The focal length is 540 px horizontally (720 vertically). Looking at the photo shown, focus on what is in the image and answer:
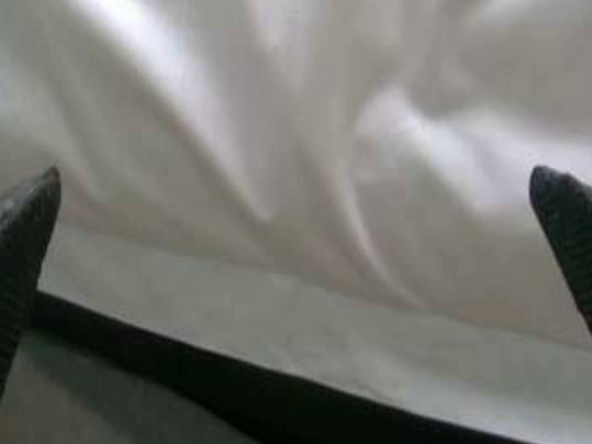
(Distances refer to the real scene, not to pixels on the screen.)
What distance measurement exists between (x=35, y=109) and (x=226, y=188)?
10.0 centimetres

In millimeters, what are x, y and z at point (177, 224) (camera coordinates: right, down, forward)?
(-58, 1, 260)

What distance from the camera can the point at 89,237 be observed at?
0.277 m

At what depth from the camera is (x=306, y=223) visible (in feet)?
0.803

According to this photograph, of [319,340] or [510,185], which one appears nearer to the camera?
[510,185]

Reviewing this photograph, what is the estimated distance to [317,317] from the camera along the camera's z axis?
0.267m

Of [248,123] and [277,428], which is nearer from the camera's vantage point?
[248,123]

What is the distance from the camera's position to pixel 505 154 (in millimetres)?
218

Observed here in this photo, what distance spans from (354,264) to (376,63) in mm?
70

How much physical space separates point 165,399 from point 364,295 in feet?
0.587

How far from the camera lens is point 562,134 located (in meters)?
0.211

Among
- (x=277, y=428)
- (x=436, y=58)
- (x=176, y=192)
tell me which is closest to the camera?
(x=436, y=58)

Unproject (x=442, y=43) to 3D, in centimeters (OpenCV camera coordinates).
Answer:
(5.7, -5.3, 21.3)

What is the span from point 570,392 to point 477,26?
12.6 cm

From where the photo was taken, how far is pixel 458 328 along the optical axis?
252 millimetres

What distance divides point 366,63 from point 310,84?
24mm

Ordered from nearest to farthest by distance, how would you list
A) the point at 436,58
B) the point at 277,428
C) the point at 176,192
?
the point at 436,58
the point at 176,192
the point at 277,428

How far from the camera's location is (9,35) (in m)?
0.242

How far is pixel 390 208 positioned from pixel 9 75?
0.615 ft

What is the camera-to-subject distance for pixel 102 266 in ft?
0.922

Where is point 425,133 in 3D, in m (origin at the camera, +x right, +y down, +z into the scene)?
(0.052, -0.027, 0.222)

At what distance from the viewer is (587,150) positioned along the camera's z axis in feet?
0.690

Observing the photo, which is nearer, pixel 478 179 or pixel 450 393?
pixel 478 179
